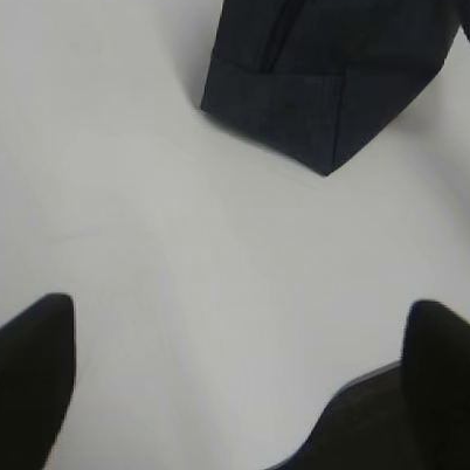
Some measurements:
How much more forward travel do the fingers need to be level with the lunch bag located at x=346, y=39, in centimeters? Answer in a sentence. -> Ignoring sideways offset, the lunch bag located at x=346, y=39 is ahead of the fingertips along the approach axis by 23.3 centimeters.
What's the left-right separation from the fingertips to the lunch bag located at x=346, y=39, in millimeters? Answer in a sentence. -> The lateral move that lines the hand up with the lunch bag located at x=346, y=39 is 63 millimeters right.
